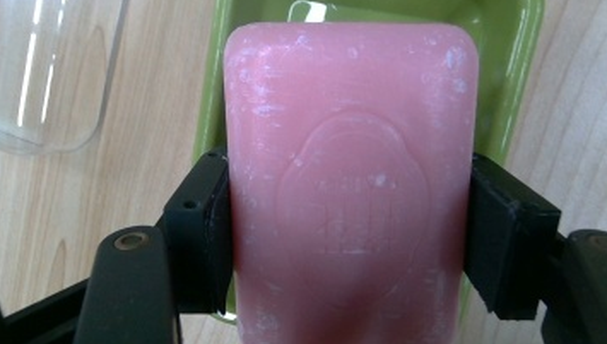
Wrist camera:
Is pixel 436,127 more remote from the camera than pixel 26,262? Yes or no?
no

Give an estimate of the distance between the pink soap bar at 349,194 and pixel 26,262. Use cm.
18.6 centimetres

Find the distance between pixel 24,173 and pixel 262,331. Use cm.
15.9 centimetres

What's the distance to the pink soap bar at 349,194 from the camera position in cm?
6.7 centimetres

How far is pixel 24,173 from where the picture was taken in cm?
17.3 centimetres

What's the as-the-crow-flies distance from pixel 288,96 to pixel 436,127 in cm?
2.7 centimetres

How far do you reckon pixel 426,161 is from pixel 428,29 in cm?
2.3 centimetres

